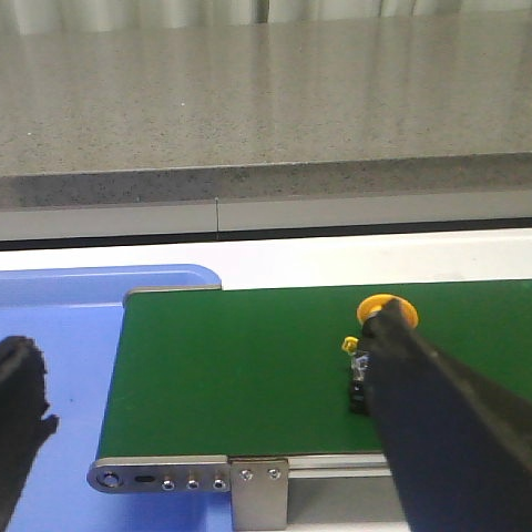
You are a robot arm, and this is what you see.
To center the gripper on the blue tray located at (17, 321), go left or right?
left
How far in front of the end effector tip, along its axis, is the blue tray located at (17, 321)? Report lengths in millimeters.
361
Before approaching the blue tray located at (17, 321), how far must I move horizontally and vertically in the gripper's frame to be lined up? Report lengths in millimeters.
left 170 / down 177
